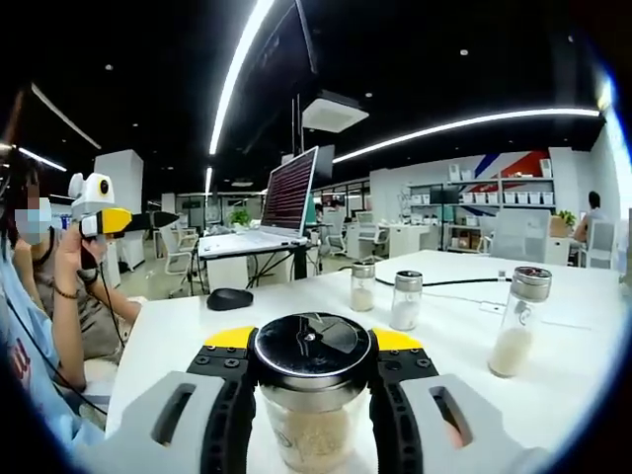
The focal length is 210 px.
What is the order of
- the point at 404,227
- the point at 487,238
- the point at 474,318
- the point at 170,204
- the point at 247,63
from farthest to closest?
the point at 170,204 → the point at 404,227 → the point at 487,238 → the point at 247,63 → the point at 474,318

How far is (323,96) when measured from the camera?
7.585ft

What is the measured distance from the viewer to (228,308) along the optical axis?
0.37 metres

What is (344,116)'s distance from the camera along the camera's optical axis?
9.155 ft

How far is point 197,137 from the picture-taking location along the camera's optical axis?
10.846 feet

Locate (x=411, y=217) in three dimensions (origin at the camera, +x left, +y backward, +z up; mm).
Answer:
(-2394, -4748, 464)

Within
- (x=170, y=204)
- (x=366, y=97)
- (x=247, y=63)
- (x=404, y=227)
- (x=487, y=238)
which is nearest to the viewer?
(x=247, y=63)

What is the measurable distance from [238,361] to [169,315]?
369mm

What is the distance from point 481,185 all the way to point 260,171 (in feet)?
17.69

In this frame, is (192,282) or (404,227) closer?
(192,282)

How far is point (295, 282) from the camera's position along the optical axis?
56.1cm

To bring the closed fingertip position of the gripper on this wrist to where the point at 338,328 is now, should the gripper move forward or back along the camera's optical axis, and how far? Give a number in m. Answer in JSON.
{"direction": "back", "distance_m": 0.029}

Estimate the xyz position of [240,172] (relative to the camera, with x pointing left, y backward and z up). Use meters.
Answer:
(1.851, -4.827, 1.611)

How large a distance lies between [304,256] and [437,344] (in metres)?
0.54

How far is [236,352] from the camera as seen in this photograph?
7.8 cm

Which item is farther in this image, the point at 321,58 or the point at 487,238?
the point at 487,238

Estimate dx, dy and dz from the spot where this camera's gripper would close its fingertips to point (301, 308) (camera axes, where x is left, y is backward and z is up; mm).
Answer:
(36, -268, -87)

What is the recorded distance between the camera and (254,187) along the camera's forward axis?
196.95 inches

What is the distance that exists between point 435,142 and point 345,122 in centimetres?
257.5

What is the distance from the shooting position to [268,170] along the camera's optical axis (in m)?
4.91

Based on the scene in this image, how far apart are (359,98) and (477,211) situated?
3.60 m

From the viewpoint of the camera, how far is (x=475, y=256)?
2.483ft

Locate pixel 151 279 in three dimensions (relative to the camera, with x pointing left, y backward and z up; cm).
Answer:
(263.0, -255.9, -70.3)

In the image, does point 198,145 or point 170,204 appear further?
point 170,204

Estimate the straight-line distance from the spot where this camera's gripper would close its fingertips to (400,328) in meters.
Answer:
0.22

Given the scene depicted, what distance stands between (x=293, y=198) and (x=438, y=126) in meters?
3.56

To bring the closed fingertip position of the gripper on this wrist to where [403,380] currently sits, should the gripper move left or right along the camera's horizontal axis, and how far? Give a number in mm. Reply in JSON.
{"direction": "right", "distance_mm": 21}
